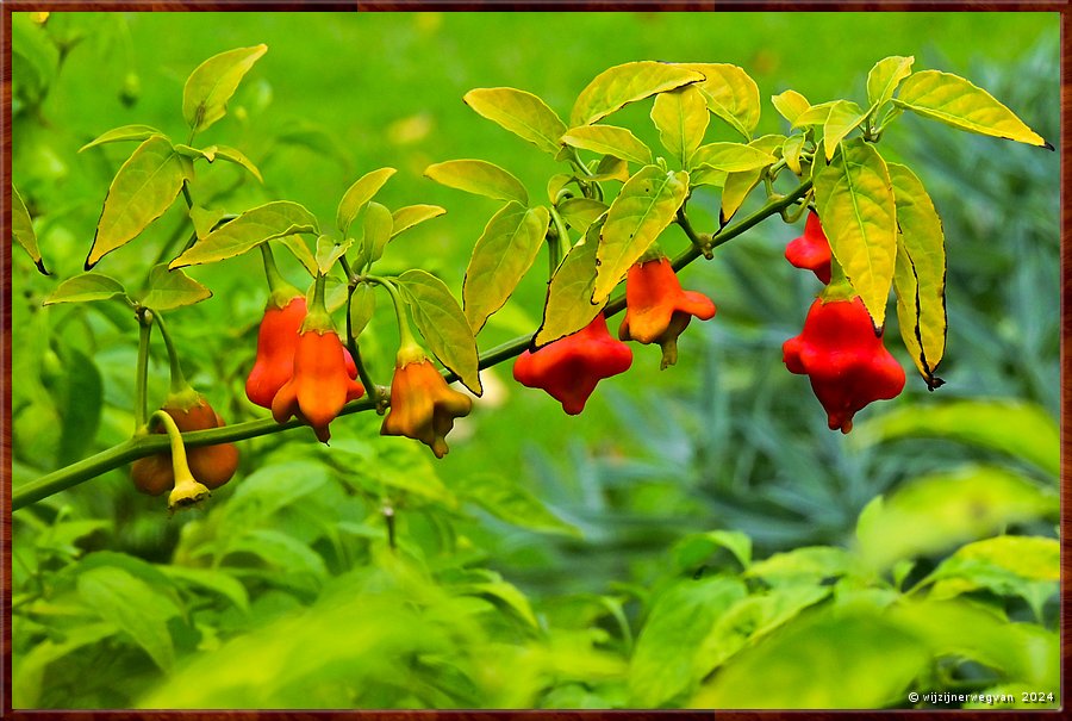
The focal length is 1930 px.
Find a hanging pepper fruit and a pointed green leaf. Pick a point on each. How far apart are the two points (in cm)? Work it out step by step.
Hanging pepper fruit: at (317, 373), depth ≈ 74.3 cm
Pointed green leaf: at (918, 273), depth ≈ 74.0 cm
Gap across the image ≈ 23.4 cm
Depth gap = 74.3 − 74.0 = 0.3 cm
Total distance = √(gap across the image² + depth gap²) = √(23.4² + 0.3²) = 23.4 cm
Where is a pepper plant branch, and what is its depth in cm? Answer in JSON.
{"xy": [356, 406], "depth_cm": 78.8}
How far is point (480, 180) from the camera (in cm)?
77.6
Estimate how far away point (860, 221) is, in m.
0.721
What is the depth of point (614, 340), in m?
0.782
